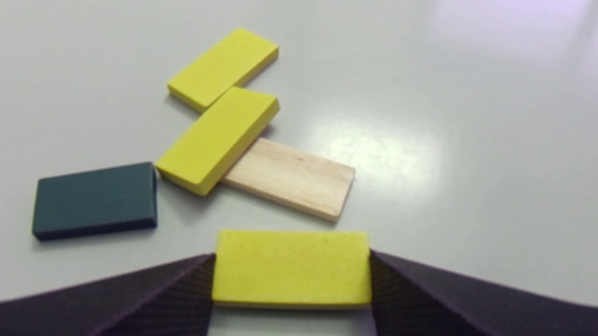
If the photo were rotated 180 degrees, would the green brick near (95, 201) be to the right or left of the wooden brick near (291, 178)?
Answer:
right
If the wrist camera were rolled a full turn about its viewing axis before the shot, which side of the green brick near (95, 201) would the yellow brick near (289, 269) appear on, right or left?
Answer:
right
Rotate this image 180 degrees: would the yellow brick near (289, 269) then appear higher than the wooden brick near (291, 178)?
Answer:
yes
